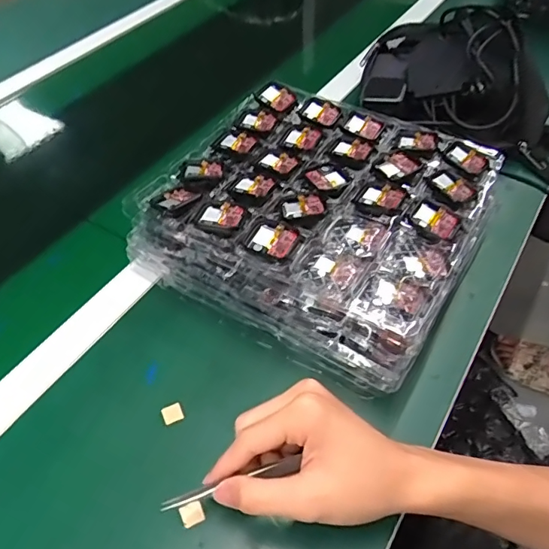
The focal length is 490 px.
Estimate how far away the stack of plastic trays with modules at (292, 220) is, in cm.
48.3
